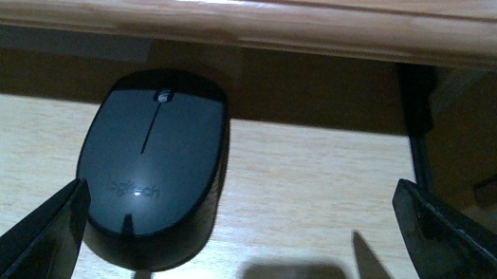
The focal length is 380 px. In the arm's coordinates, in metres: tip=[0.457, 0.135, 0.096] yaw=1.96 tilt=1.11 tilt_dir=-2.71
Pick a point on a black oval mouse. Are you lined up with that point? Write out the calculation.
Black oval mouse: pixel (152, 154)
Going straight down, the gripper lands at: (232, 251)
Error right in the image ≈ -0.031 m
Error up in the image ≈ 0.032 m
Image right, in the arm's axes = (cos(yaw), sin(yaw)) = (cos(1.96), sin(1.96)) = (-0.379, 0.925)
Image up, in the arm's axes = (-sin(yaw), cos(yaw)) = (-0.925, -0.379)
Move = error right · image right + error up · image up = -0.031 · (-0.379, 0.925) + 0.032 · (-0.925, -0.379) = (-0.018, -0.041) m
New position = tip + move = (0.457, 0.135) + (-0.018, -0.041) = (0.439, 0.094) m
Distance to move = √((-0.018)² + (-0.041)²) = 0.045 m
Lined up (within 0.02 m)? 0.045 ≥ 0.02, so no
